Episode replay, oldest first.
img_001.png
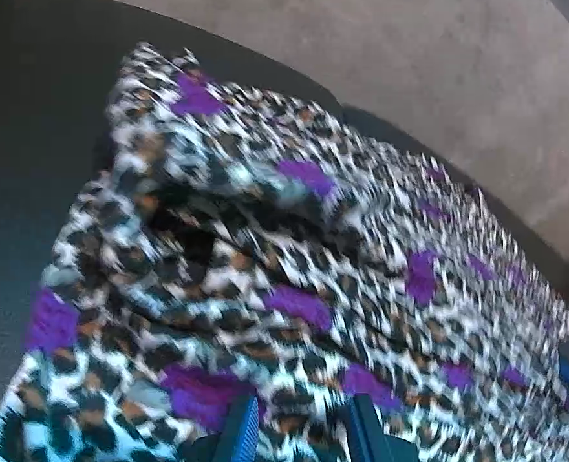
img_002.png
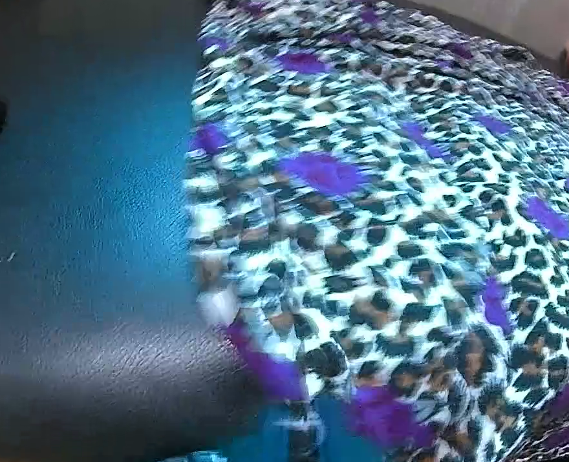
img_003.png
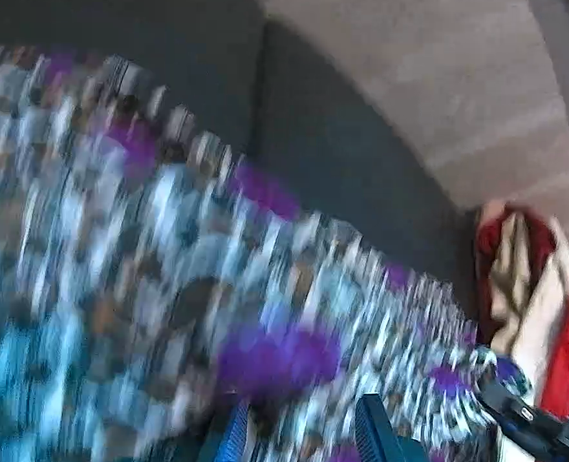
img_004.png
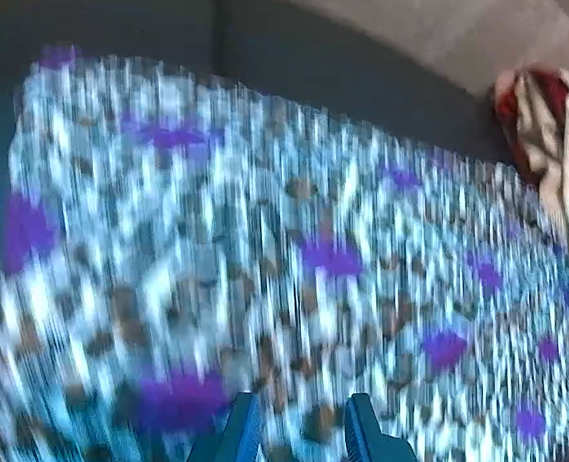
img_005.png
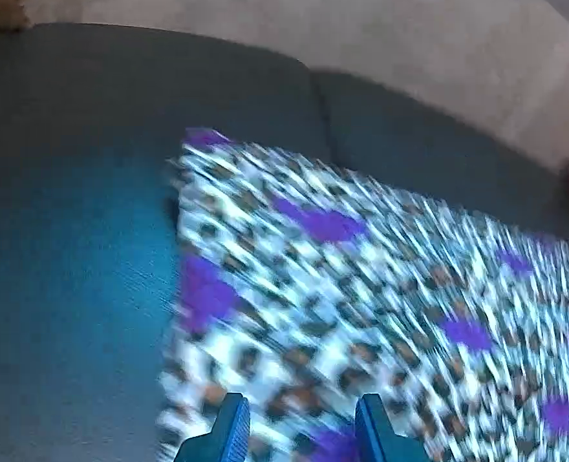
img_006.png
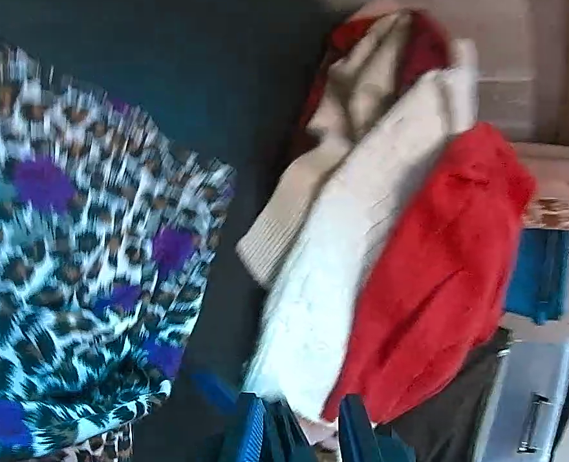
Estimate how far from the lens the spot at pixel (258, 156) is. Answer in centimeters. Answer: 34.0 centimetres.
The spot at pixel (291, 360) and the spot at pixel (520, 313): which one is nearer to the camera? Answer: The spot at pixel (291, 360).
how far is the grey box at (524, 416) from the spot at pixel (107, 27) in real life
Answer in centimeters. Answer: 90.4 centimetres.
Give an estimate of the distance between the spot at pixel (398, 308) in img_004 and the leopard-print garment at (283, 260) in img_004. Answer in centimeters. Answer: 7.3 centimetres.
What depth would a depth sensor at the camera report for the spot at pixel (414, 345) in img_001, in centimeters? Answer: 18.4 centimetres.
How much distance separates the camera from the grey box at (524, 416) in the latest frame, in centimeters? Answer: 65.1 centimetres.
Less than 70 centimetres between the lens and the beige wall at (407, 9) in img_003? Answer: Yep.
